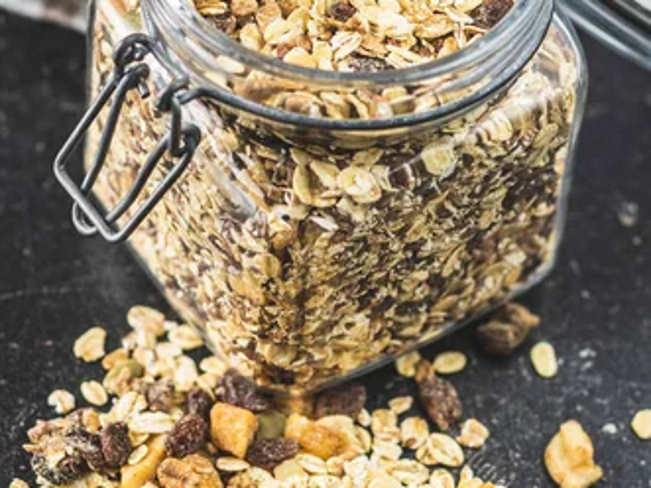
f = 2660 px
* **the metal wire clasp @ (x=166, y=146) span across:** 3.0 centimeters
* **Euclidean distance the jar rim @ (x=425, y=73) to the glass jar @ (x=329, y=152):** 3.2 centimeters
